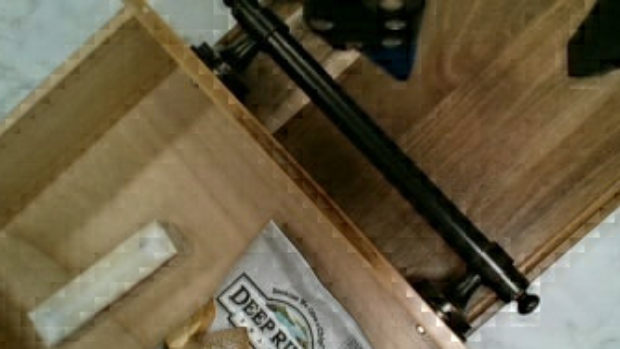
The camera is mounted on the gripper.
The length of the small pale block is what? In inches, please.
4.4
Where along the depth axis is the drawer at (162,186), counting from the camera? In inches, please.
17.8
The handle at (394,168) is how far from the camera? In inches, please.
15.0
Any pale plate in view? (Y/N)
N.
